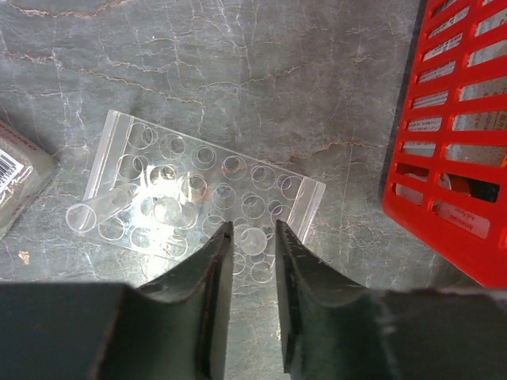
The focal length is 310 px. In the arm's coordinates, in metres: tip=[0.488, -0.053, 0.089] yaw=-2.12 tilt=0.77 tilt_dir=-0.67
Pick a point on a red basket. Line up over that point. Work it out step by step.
Red basket: pixel (451, 134)
Going straight down, the gripper lands at: (243, 208)
Error right in the picture ~ 0.101 m
Error up in the picture ~ 0.046 m
Picture right, in the arm's axes = (cos(yaw), sin(yaw)) = (cos(-2.12), sin(-2.12)) = (-0.522, -0.853)
Picture up, in the arm's axes = (-sin(yaw), cos(yaw)) = (0.853, -0.522)
Move = error right * picture right + error up * picture up = 0.101 * (-0.522, -0.853) + 0.046 * (0.853, -0.522) = (-0.013, -0.110) m
Target = tip + move = (0.488, -0.053) + (-0.013, -0.110) = (0.475, -0.163) m
Distance to move = sqrt((-0.013)**2 + (-0.110)**2) = 0.111 m
Lined up before the move (within 0.02 m)? 0.111 >= 0.02, so no
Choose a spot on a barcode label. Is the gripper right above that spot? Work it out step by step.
Barcode label: pixel (5, 169)
Going straight down, the gripper lands at: (243, 208)
Error right in the picture ~ -0.136 m
Error up in the picture ~ 0.029 m
Picture right, in the arm's axes = (cos(yaw), sin(yaw)) = (cos(-2.12), sin(-2.12)) = (-0.522, -0.853)
Picture up, in the arm's axes = (-sin(yaw), cos(yaw)) = (0.853, -0.522)
Move = error right * picture right + error up * picture up = -0.136 * (-0.522, -0.853) + 0.029 * (0.853, -0.522) = (0.096, 0.101) m
Target = tip + move = (0.488, -0.053) + (0.096, 0.101) = (0.584, 0.048) m
Distance to move = sqrt(0.096**2 + 0.101**2) = 0.139 m
Lined up (within 0.02 m)? 0.139 >= 0.02, so no
